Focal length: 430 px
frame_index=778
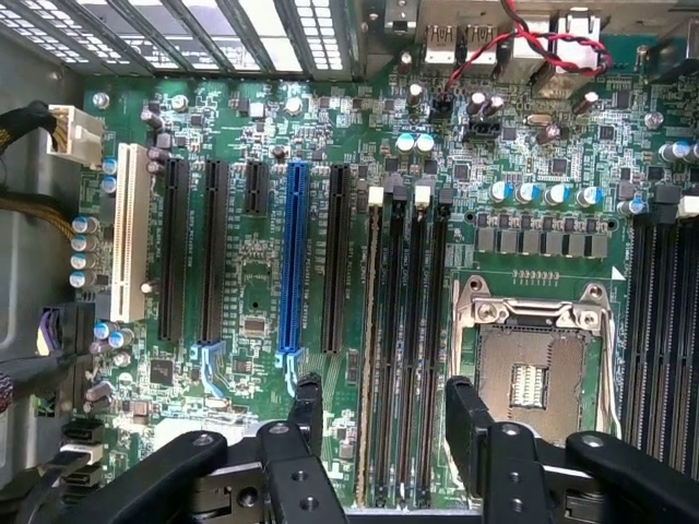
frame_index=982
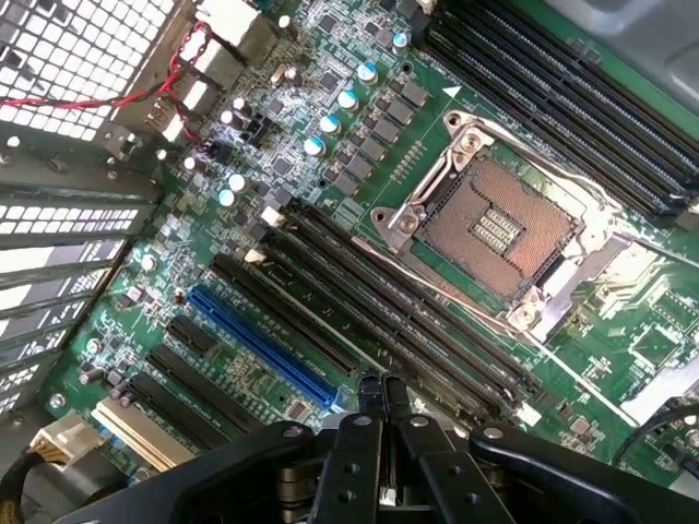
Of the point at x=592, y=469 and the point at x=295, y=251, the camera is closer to the point at x=592, y=469.
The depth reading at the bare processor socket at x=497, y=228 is 7.9 inches.
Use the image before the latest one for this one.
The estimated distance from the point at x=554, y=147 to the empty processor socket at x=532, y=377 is 4.3 inches.
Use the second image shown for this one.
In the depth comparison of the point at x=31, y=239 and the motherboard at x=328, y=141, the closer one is the point at x=31, y=239.
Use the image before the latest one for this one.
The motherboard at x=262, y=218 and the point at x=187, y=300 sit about 2.2 inches from each other.
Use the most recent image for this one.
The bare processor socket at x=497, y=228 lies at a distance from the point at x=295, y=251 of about 3.8 inches.
